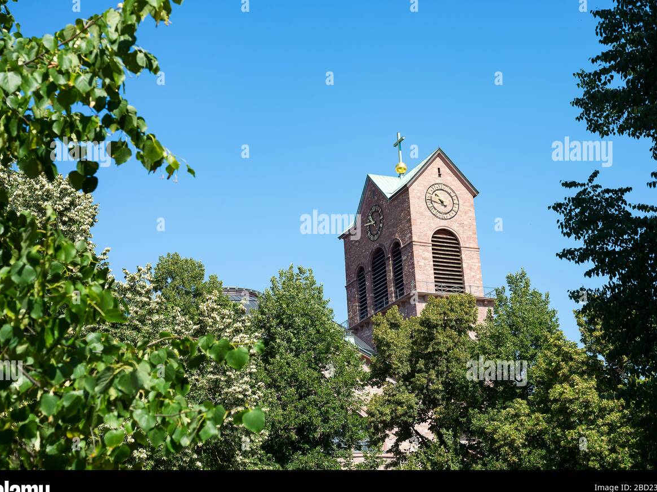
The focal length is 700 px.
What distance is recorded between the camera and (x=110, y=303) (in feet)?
14.2

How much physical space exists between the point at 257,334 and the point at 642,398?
19473 mm

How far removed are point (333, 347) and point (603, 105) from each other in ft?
70.8

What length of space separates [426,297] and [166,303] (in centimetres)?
2437

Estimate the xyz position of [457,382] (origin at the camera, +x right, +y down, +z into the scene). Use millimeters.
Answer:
(6798, 7185, 36742)

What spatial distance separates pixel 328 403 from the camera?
33.8 meters

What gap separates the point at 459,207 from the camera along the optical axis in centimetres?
5690

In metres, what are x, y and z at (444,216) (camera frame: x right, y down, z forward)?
(9.26, -2.38, 55.74)

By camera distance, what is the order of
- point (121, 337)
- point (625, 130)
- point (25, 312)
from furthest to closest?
point (121, 337) → point (625, 130) → point (25, 312)

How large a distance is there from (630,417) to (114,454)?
2807 centimetres

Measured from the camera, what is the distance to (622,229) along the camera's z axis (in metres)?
17.0

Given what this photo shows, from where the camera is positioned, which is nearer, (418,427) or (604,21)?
(604,21)

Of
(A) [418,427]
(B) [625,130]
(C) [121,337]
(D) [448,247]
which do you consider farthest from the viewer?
(D) [448,247]

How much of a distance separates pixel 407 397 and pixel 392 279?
2019 centimetres

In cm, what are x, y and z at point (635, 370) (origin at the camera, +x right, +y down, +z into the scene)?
(775, 314, 1755)

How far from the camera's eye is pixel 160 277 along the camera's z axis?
125 feet

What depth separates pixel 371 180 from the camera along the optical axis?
6056 centimetres

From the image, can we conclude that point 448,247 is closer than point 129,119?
No

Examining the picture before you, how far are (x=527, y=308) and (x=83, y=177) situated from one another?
36128mm

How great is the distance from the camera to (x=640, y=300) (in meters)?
17.0

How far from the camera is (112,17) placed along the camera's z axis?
4389 mm

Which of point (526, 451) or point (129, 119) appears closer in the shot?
point (129, 119)

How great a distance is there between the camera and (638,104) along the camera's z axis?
17.9 metres
